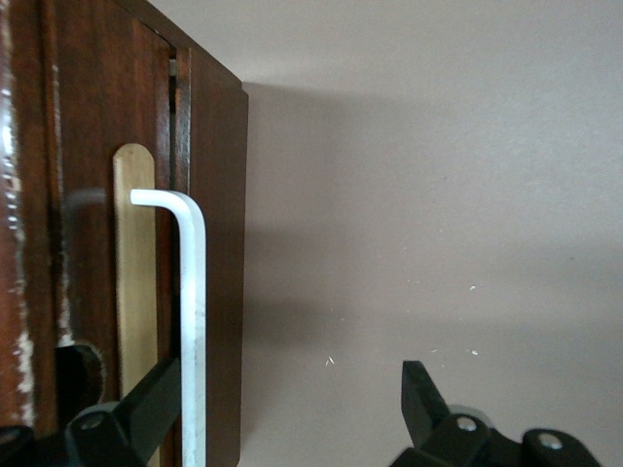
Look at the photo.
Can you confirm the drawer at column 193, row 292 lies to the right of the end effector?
No

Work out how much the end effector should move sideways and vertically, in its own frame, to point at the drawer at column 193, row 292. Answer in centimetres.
4.3 centimetres to the left; 3.8 centimetres up

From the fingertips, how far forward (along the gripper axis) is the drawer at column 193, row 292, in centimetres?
0.6 centimetres

